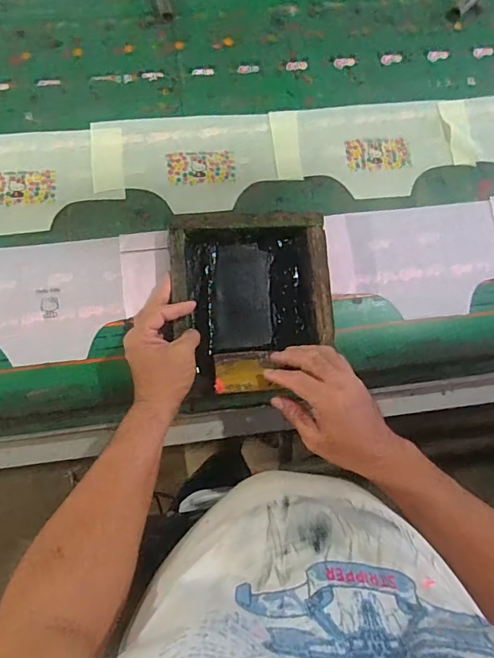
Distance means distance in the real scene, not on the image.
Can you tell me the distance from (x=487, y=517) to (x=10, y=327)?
61.1cm

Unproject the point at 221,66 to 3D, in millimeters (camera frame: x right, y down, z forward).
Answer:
(-41, -416, 676)

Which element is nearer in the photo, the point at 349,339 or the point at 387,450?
the point at 387,450

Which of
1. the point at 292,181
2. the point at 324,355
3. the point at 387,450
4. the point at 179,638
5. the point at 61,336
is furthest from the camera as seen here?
the point at 292,181

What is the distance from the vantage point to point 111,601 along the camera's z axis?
0.40 meters

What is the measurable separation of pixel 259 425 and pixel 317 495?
172 mm

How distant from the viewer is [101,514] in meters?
0.42

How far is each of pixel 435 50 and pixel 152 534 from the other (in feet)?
2.72

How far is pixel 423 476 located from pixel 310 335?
222mm

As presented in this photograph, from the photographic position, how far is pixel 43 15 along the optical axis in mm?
668

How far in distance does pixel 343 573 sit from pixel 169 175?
1.791 ft

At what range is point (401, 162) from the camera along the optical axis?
66.9 cm

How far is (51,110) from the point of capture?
0.65 m

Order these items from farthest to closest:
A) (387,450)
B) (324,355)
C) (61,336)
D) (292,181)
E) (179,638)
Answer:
(292,181)
(61,336)
(324,355)
(387,450)
(179,638)

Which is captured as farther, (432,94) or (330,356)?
(432,94)

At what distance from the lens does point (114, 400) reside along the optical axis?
0.61 metres

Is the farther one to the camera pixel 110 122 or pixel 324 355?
pixel 110 122

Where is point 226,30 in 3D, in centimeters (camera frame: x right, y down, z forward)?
(-3.3, -47.8, 68.4)

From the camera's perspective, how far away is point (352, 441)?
454 millimetres

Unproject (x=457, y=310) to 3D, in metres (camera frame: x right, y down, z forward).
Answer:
(0.309, -0.028, 0.640)

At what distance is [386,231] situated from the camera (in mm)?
648

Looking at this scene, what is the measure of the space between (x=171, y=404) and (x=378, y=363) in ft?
0.97

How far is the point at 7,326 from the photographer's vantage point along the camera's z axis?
23.24 inches
